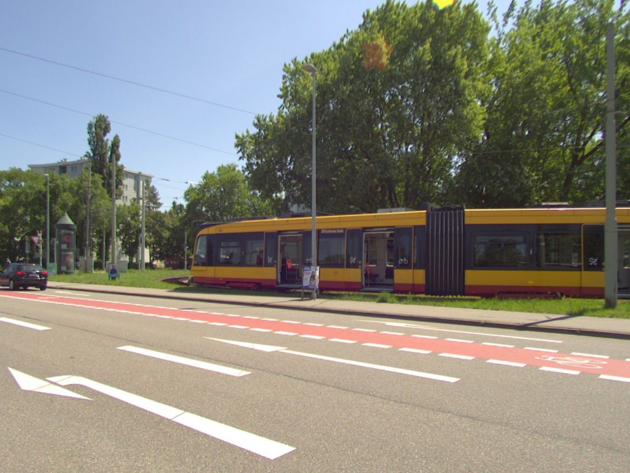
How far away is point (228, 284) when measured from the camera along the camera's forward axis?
22.4m

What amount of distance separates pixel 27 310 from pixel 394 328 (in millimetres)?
10675

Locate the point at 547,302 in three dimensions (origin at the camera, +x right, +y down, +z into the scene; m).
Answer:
(7.29, 2.02, 15.51)

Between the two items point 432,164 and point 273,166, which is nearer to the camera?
point 273,166

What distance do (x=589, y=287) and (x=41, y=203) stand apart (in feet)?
255

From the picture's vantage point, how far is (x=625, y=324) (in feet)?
37.8

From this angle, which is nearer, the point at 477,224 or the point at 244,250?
the point at 477,224

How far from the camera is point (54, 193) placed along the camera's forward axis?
2963 inches

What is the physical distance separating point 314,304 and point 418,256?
4.20 m

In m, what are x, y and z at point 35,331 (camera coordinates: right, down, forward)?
(-5.71, 1.88, 9.20)

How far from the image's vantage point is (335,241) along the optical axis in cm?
2220

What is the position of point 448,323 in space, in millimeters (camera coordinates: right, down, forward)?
(3431, 2189, 12555)

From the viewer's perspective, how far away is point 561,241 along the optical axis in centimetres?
1930

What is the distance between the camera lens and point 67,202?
74.1 meters

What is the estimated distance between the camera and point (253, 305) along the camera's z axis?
1687 cm

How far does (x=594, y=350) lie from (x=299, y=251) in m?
15.7

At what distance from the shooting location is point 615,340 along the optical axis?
32.8ft

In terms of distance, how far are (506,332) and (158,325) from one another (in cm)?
787

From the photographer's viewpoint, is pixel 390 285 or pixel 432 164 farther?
pixel 432 164

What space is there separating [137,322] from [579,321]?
10825 mm

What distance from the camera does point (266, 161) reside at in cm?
3287

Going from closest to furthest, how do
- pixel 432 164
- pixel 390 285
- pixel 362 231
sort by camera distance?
pixel 362 231 < pixel 390 285 < pixel 432 164

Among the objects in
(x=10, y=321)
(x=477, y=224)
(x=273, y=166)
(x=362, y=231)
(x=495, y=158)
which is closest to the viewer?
(x=10, y=321)
